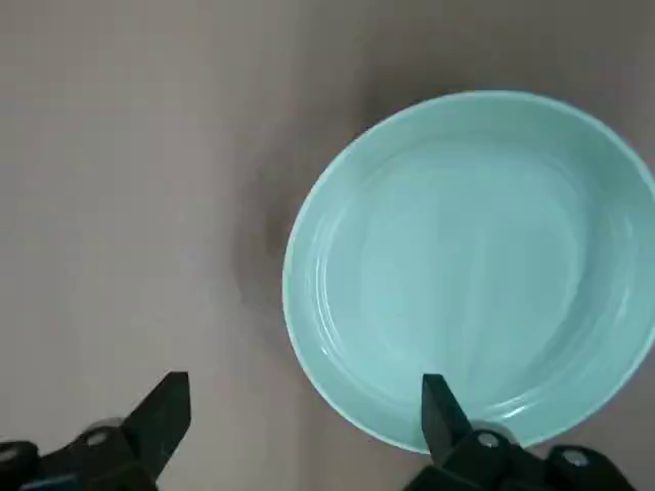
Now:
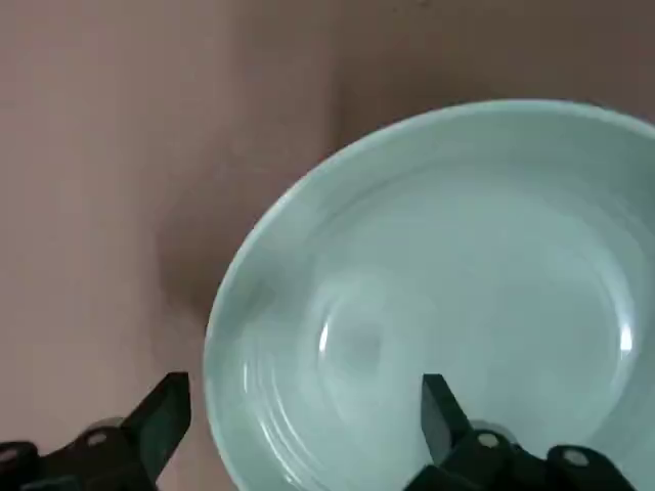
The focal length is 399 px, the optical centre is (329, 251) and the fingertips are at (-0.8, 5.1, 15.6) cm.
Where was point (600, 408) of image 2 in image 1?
[553, 322]
